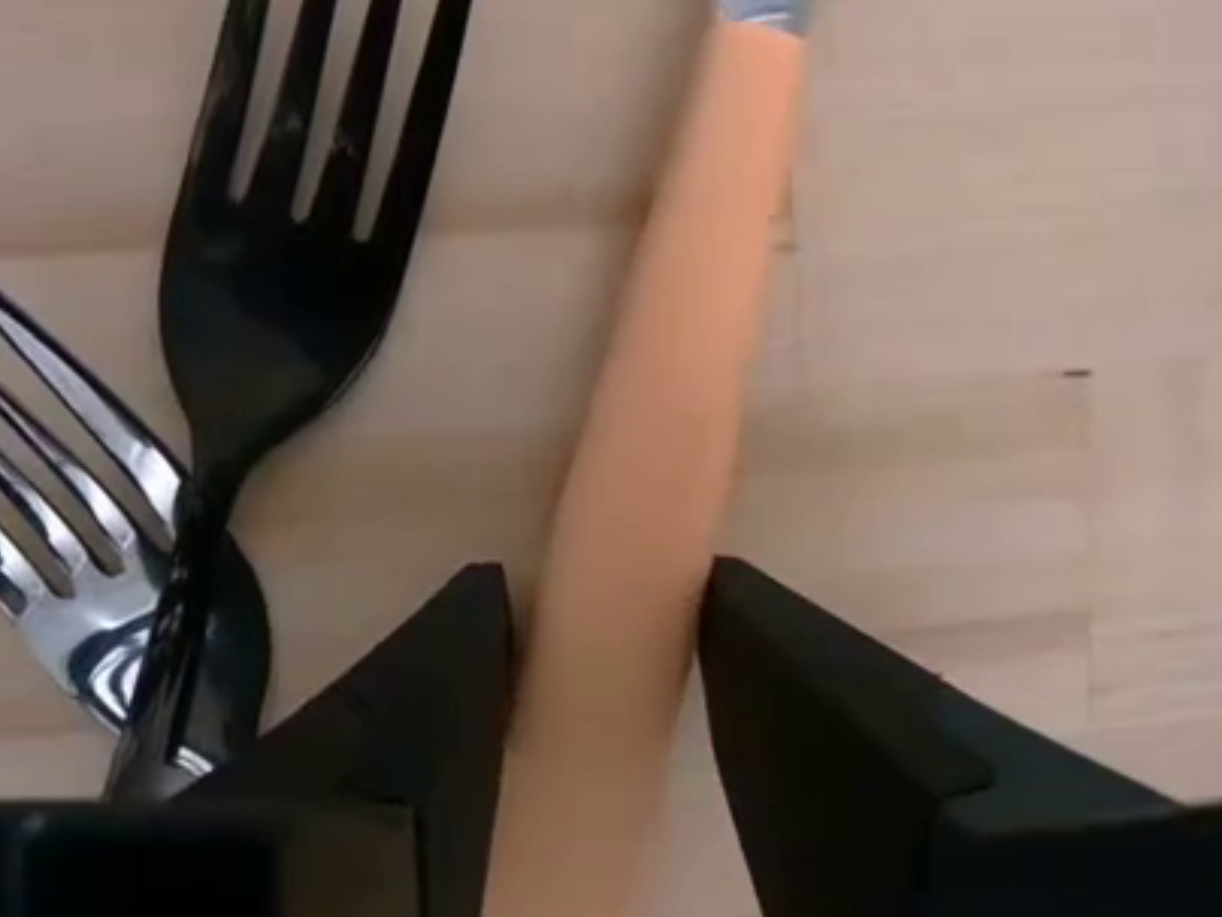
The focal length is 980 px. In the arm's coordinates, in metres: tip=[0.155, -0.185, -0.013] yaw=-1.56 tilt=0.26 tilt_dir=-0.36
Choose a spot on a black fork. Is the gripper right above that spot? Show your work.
Black fork: at (285, 210)
Where the gripper would land: (615, 589)
Offset right in the image ≈ -0.035 m
Offset up in the image ≈ 0.040 m
Image right, in the arm's axes = (cos(yaw), sin(yaw)) = (cos(-1.56), sin(-1.56)) = (0.011, -1.000)
Image up, in the arm's axes = (-sin(yaw), cos(yaw)) = (1.000, 0.011)
Move = offset right × image right + offset up × image up = -0.035 × (0.011, -1.000) + 0.040 × (1.000, 0.011) = (0.040, 0.035) m
New position = tip + move = (0.155, -0.185) + (0.040, 0.035) = (0.195, -0.150) m
Distance to move = √(0.040² + 0.035²) = 0.053 m
Lined up (within 0.02 m)? 0.053 ≥ 0.02, so no
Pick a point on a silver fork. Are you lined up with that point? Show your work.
Silver fork: at (98, 624)
Where the gripper would land: (615, 589)
Offset right in the image ≈ -0.055 m
Offset up in the image ≈ -0.002 m
Image right, in the arm's axes = (cos(yaw), sin(yaw)) = (cos(-1.56), sin(-1.56)) = (0.011, -1.000)
Image up, in the arm's axes = (-sin(yaw), cos(yaw)) = (1.000, 0.011)
Move = offset right × image right + offset up × image up = -0.055 × (0.011, -1.000) + (-0.002) × (1.000, 0.011) = (-0.003, 0.055) m
New position = tip + move = (0.155, -0.185) + (-0.003, 0.055) = (0.152, -0.130) m
Distance to move = √((-0.003)² + 0.055²) = 0.055 m
Lined up (within 0.02 m)? 0.055 ≥ 0.02, so no
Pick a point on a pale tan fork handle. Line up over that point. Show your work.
Pale tan fork handle: at (663, 331)
Where the gripper would land: (615, 589)
Offset right in the image ≈ 0.002 m
Offset up in the image ≈ 0.028 m
Image right, in the arm's axes = (cos(yaw), sin(yaw)) = (cos(-1.56), sin(-1.56)) = (0.011, -1.000)
Image up, in the arm's axes = (-sin(yaw), cos(yaw)) = (1.000, 0.011)
Move = offset right × image right + offset up × image up = 0.002 × (0.011, -1.000) + 0.028 × (1.000, 0.011) = (0.028, -0.002) m
New position = tip + move = (0.155, -0.185) + (0.028, -0.002) = (0.183, -0.187) m
Distance to move = √(0.028² + (-0.002)²) = 0.028 m
Lined up already (within 0.02 m)? 0.028 ≥ 0.02, so no
